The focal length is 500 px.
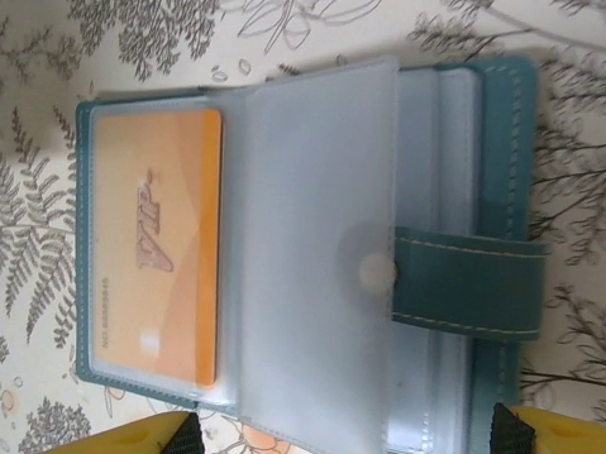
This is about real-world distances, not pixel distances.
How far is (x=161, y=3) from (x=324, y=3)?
2.64 inches

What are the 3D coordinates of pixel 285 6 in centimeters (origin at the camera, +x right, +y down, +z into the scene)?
(-0.5, -6.5, 14.9)

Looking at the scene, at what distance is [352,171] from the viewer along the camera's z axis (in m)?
0.126

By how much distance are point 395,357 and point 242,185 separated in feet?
0.215

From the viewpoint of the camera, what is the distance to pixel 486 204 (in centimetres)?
11.2

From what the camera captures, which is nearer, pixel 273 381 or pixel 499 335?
pixel 499 335

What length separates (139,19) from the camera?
18.3 cm

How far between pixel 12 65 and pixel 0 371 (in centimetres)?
13.9

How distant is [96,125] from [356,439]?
0.135 meters

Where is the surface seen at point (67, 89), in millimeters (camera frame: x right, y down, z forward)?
(-94, -55, 206)

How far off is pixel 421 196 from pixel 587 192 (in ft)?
0.121

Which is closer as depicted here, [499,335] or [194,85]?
[499,335]

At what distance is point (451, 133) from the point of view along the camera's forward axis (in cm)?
11.4

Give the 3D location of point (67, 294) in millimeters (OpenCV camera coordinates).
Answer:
(-96, 28, 209)

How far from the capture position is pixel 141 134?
0.549 feet

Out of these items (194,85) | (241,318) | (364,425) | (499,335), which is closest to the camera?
(499,335)

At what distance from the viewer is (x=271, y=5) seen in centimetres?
15.2

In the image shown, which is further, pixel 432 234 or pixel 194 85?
pixel 194 85

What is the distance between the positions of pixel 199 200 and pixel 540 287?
0.100m

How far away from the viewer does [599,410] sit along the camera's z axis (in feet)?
0.341

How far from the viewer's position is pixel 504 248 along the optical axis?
0.341ft

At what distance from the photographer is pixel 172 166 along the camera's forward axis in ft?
0.525

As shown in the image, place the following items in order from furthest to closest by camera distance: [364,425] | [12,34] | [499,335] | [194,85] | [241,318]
[12,34]
[194,85]
[241,318]
[364,425]
[499,335]
